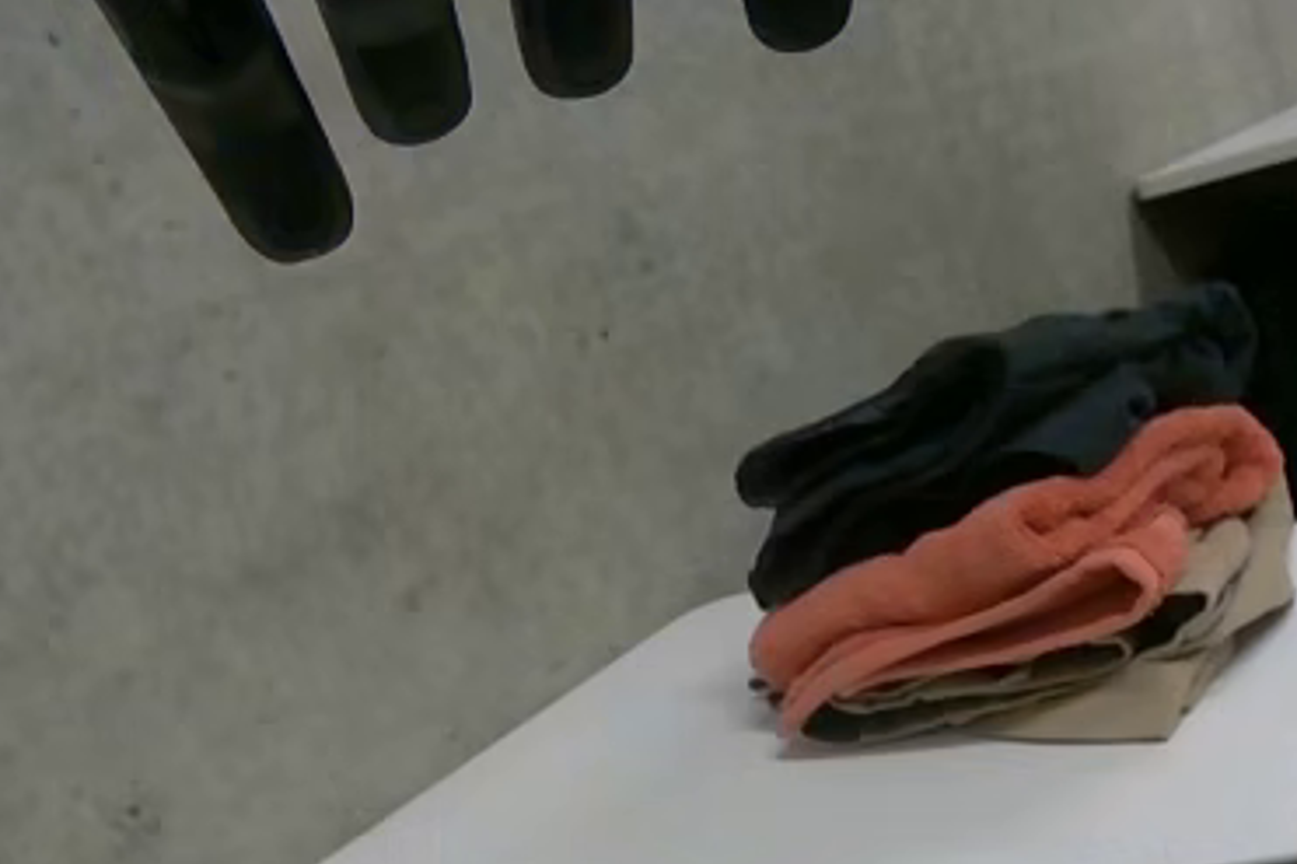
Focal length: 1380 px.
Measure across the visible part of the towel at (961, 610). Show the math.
True size ~ 26.2 cm
Edge pixels: (783, 698), (1279, 456)
Size in pixels = sqrt((1279 - 783)**2 + (698 - 456)**2) = 552 px
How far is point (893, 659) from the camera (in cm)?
60.5
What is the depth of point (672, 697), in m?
0.828
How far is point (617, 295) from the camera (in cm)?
99.0
